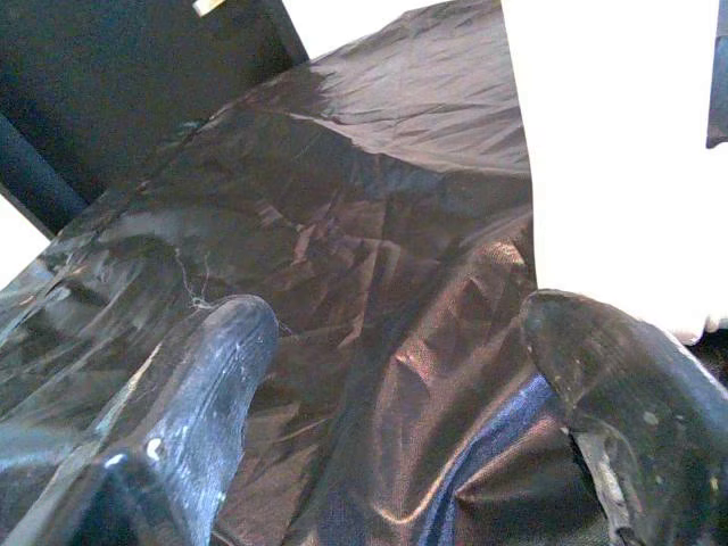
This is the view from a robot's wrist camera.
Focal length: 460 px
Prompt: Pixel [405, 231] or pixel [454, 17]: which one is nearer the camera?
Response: Pixel [405, 231]

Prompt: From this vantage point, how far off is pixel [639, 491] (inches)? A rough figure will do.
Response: 3 inches

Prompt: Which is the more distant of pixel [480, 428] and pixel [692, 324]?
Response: Pixel [480, 428]

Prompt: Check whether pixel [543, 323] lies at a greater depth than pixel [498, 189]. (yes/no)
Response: No

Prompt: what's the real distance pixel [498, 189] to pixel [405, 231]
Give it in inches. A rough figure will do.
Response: 2 inches

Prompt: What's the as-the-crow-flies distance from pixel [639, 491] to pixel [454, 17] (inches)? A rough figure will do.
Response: 21 inches

